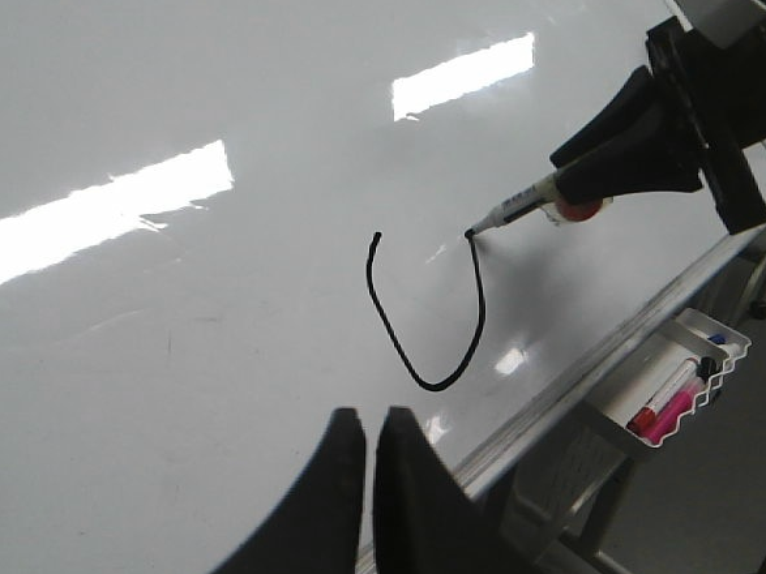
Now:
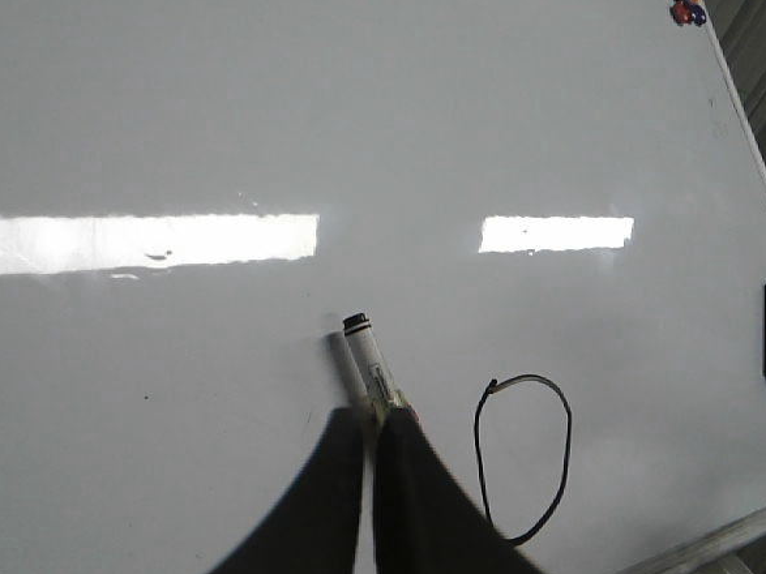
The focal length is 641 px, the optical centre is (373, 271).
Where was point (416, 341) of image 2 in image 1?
[269, 220]
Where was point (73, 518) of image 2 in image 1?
out of view
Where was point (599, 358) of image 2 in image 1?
[486, 170]
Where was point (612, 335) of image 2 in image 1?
[494, 143]
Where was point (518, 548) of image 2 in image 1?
[451, 387]
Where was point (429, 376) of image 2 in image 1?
[297, 252]
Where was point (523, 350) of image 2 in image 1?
[399, 190]
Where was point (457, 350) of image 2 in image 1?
[321, 215]
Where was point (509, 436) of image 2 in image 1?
[409, 282]
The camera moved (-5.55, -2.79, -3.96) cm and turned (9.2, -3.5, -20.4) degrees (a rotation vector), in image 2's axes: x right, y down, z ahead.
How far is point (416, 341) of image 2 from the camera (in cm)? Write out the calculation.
Match in image 1: (269, 220)
Lens distortion: small
Corrected for the turn = (269, 220) rotated by (-9.2, 3.5, 20.4) degrees = (314, 295)
Disparity in x = 314 - 416 = -102 px
Pixels from centre = 314 - 373 = -59 px
Depth = (focal length * move right - pixels from centre * move ahead) / disparity = (641 * (-5.55) - (-59) * (-3.96)) / (-102) = (-3557.55 - 233.64) / (-102) = -3791.19 / (-102) = 37.2 cm
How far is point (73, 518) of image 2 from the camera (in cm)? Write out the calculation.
Match in image 1: out of view, so can't triangulate
Depth by eye ≈ 24.5 cm
